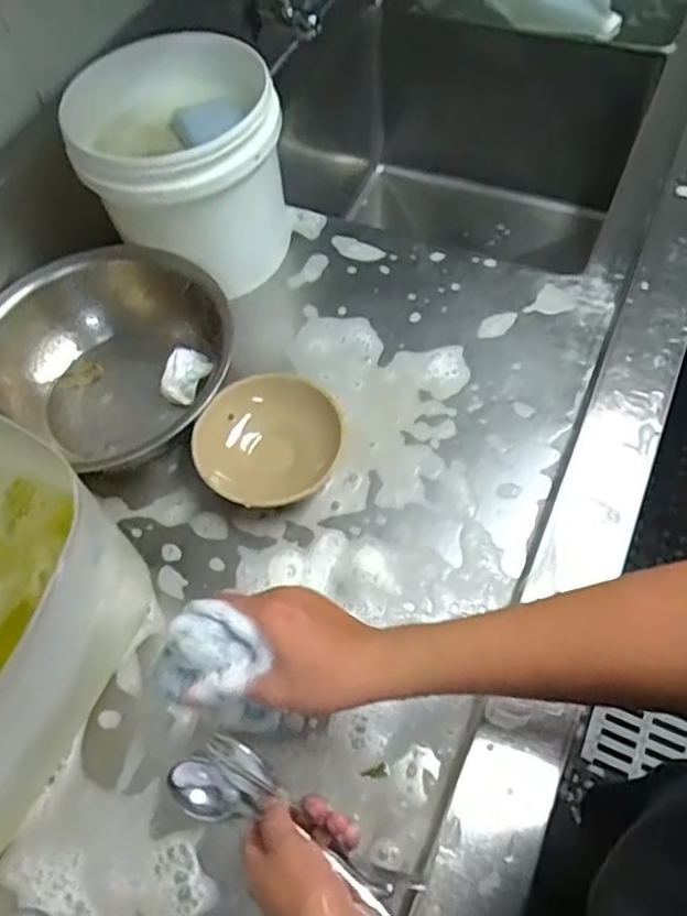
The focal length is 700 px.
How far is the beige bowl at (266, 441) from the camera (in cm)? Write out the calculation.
Endpoints: (191, 441), (342, 441)
Actual span ≈ 14.6 cm
Apparent span = 342 − 191 = 151 px
Distance from the camera = focal length × actual span / apparent span = 700 × 14.6 / 151 = 67.7 cm
